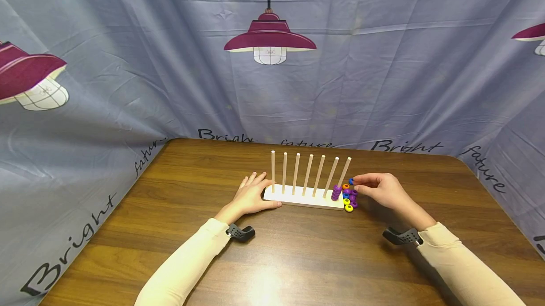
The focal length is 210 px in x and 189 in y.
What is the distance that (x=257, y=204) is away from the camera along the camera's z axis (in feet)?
1.675

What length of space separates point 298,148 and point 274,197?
24.8 centimetres

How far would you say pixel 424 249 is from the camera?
15.37 inches

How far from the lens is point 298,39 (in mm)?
457

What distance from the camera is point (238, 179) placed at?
61.9 centimetres

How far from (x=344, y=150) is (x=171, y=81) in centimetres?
59.3

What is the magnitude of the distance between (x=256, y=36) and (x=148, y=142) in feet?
1.556

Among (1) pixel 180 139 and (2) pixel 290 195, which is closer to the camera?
(2) pixel 290 195

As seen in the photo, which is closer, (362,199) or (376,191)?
(376,191)

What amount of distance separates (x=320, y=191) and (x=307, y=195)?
1.46 inches

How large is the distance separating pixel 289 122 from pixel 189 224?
0.418 metres

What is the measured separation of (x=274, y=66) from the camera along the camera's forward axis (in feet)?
1.671

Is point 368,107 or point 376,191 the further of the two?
point 368,107

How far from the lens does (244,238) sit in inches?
18.35

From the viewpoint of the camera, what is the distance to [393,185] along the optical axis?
45.8 centimetres

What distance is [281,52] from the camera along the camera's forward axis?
0.480 metres

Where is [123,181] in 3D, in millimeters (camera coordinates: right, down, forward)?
(-389, 82, 540)

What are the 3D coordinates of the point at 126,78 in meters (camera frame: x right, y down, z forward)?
(-0.365, -0.206, 0.517)

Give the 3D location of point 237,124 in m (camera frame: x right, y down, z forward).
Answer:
(-0.114, -0.103, 0.684)

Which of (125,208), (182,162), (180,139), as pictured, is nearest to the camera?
(125,208)

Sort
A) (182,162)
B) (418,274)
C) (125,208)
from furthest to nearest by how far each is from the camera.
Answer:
(182,162) → (125,208) → (418,274)

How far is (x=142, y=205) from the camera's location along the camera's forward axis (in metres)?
0.549

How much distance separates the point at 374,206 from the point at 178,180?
0.555 meters
